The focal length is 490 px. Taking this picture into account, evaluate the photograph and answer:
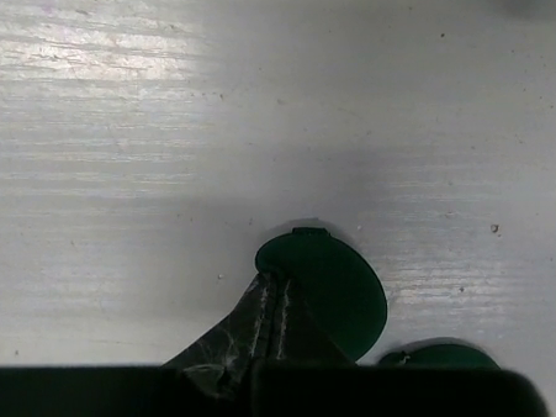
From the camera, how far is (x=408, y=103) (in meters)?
0.139

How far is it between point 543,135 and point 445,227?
4.0cm

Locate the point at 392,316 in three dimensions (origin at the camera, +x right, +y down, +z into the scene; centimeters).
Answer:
(3.8, 3.6, 15.8)

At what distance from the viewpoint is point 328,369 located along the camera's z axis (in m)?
0.034

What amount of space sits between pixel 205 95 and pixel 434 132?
0.219 ft

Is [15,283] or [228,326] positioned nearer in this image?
[228,326]

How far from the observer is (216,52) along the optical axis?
0.133 meters

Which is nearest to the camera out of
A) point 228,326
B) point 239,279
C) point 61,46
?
point 228,326

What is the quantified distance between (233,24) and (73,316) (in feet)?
0.327

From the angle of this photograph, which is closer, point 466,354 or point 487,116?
point 487,116

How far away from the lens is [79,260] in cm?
14.7

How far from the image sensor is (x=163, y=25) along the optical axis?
5.12 inches

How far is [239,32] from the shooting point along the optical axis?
13.2 centimetres

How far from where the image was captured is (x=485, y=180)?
0.147 metres

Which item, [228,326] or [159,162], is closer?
[228,326]

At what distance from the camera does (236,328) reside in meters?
0.100

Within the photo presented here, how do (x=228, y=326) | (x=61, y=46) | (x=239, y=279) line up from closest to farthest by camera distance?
1. (x=228, y=326)
2. (x=61, y=46)
3. (x=239, y=279)

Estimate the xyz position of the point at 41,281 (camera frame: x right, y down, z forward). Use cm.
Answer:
(-7.2, 2.2, 14.8)

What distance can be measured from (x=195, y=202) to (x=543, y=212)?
10.9 centimetres

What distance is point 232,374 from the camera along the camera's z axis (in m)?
0.076

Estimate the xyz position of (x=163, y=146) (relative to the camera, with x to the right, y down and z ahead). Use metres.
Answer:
(-0.032, -0.017, 0.139)

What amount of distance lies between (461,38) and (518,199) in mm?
53

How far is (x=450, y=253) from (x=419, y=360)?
0.039 metres
